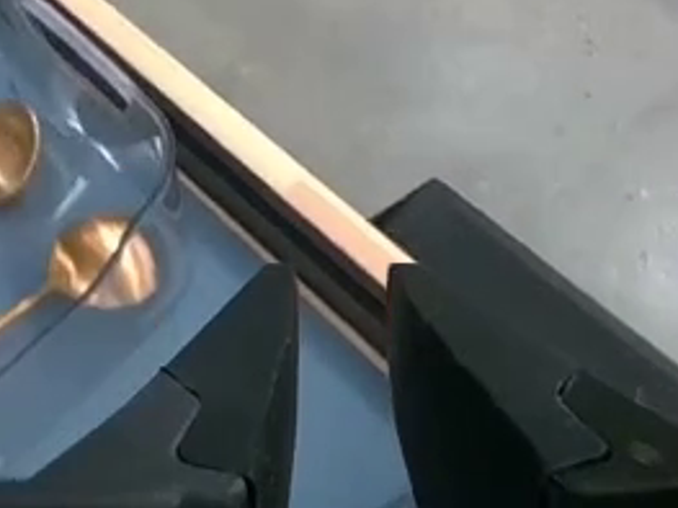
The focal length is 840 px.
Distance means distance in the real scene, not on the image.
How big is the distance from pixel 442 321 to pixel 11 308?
1.095 feet

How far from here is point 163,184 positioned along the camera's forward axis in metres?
0.40

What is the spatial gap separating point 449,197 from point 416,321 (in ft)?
2.25

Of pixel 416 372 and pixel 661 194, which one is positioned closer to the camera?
pixel 416 372

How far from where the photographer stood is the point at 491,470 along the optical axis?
7.6 centimetres

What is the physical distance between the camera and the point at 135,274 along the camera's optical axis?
378mm

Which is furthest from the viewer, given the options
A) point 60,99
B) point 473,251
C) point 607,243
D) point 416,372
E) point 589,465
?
point 607,243

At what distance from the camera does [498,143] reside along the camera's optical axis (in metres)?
1.35

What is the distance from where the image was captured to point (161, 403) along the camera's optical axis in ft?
0.23

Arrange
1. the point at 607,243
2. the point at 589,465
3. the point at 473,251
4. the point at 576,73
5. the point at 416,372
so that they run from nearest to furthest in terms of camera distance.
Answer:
the point at 589,465 → the point at 416,372 → the point at 473,251 → the point at 607,243 → the point at 576,73

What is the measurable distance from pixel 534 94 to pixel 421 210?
701 millimetres

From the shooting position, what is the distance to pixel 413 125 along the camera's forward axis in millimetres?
1362

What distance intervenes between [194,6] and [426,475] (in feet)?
4.85

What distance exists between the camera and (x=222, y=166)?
1.325 feet

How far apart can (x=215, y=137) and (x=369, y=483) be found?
0.571 ft

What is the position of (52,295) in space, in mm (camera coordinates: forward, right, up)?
(380, -131, -18)

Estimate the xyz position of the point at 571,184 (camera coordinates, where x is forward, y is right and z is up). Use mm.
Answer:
(1316, 355, 111)

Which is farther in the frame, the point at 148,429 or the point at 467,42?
the point at 467,42

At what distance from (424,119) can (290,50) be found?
265 mm

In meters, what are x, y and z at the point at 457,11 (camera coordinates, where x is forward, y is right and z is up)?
(1.446, 0.206, 0.424)

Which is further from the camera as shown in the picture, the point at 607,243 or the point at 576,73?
the point at 576,73

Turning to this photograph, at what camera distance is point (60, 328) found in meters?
0.38

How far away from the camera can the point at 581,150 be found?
133.7cm
